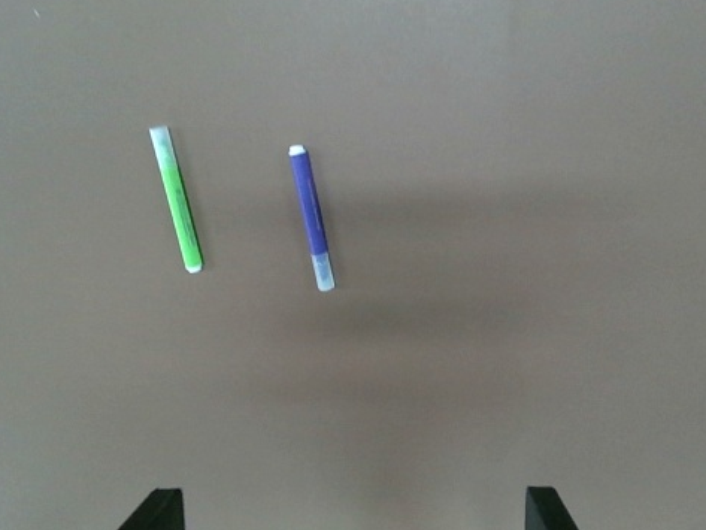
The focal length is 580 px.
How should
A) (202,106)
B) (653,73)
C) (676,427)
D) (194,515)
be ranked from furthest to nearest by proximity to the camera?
1. (194,515)
2. (676,427)
3. (202,106)
4. (653,73)

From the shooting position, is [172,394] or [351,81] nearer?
[351,81]

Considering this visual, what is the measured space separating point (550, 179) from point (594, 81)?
86 mm

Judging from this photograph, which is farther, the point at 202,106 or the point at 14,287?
the point at 14,287

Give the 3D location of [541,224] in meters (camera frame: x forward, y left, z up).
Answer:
(0.503, -0.166, 0.036)

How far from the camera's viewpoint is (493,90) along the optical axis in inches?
18.64

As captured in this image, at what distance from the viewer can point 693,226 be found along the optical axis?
0.48 m

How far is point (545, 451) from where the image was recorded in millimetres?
574

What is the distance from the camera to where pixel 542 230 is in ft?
1.66

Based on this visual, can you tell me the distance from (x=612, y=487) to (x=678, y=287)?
22.6cm

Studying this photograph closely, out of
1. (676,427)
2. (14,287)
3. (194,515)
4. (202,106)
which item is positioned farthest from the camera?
(194,515)

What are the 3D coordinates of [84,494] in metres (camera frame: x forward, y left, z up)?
(0.667, 0.305, -0.262)

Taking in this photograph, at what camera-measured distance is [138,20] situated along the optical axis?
49.4cm

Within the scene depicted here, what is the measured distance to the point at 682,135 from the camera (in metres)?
0.46

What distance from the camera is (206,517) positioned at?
0.66 m

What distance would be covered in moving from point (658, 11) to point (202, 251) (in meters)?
0.44

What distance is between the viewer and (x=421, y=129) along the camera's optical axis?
491 mm

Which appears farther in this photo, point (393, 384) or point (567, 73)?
point (393, 384)

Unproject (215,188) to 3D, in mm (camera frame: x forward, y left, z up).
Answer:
(532, 123, 68)

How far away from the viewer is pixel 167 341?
0.59 m

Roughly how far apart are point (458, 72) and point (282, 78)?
0.15 meters

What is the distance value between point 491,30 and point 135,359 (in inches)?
18.04

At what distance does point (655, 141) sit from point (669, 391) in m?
0.24
